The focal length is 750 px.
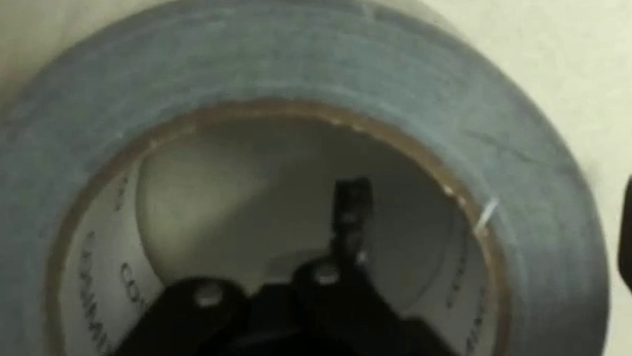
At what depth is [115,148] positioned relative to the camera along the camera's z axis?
0.144 m

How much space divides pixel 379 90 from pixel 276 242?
71 mm

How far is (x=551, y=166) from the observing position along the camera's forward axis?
142mm

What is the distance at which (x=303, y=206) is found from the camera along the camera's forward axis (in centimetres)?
19.3

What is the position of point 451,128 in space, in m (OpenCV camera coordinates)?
(0.025, -0.009, 0.139)

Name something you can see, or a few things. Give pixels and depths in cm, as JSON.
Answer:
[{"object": "tape", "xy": [280, 48], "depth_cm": 13.8}]

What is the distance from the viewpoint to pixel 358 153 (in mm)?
188

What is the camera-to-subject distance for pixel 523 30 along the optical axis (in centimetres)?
17.5

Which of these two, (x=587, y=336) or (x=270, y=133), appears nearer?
(x=587, y=336)

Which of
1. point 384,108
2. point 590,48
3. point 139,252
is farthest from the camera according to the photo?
point 139,252

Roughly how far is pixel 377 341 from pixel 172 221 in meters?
0.107

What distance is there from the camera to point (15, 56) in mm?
179

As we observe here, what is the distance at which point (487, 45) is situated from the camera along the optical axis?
0.580ft

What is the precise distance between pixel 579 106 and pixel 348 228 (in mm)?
75

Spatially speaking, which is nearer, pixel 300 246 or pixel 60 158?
pixel 60 158

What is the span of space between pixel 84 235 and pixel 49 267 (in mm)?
12

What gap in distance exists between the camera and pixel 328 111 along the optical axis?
0.458ft

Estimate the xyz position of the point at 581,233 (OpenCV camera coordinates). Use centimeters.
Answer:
(5.1, 1.1, 14.4)
